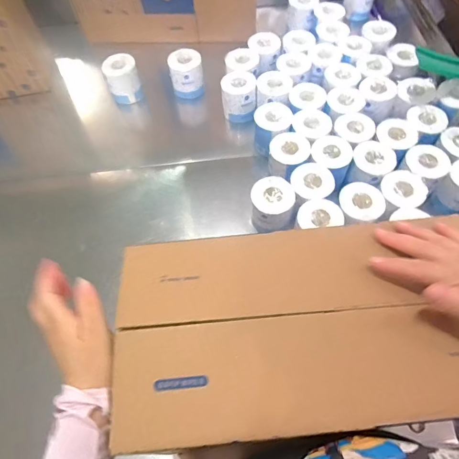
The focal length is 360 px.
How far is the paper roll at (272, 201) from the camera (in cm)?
86.4
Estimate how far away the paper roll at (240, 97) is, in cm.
105.5
